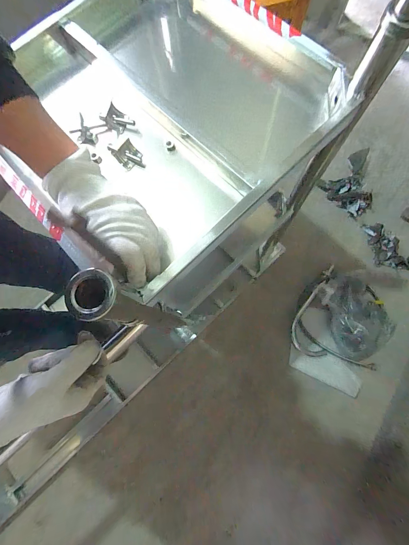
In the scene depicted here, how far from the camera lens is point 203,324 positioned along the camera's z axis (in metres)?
0.891

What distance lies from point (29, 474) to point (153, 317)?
2.117 ft

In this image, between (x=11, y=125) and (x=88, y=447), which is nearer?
(x=11, y=125)

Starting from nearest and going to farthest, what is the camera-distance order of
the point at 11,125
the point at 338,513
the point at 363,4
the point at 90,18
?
the point at 11,125
the point at 90,18
the point at 338,513
the point at 363,4

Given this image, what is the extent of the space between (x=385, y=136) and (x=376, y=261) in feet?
1.839

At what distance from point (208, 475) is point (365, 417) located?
1.853ft

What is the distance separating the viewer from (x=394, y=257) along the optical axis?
94.4 centimetres

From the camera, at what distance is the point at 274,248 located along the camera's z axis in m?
0.952

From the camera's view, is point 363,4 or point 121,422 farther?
point 363,4

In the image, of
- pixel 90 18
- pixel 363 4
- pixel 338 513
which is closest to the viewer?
pixel 90 18

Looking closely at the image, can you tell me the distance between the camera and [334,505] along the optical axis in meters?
0.840

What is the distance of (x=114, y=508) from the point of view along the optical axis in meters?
0.821

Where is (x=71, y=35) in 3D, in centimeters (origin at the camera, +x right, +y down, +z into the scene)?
(-19.7, -35.0, 37.5)

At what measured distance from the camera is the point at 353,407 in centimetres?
89.1

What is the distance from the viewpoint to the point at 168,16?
44.9cm

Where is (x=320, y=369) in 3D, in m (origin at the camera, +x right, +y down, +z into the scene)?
(0.392, 0.330, 0.863)

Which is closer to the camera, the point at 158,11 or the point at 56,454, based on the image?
the point at 158,11

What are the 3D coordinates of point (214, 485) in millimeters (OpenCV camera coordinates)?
(31, 674, 804)

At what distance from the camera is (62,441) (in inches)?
33.76

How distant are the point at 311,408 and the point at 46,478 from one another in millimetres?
937

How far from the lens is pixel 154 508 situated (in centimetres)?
76.5

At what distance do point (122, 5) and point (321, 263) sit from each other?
86.6cm

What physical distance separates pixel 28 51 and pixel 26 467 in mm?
1124
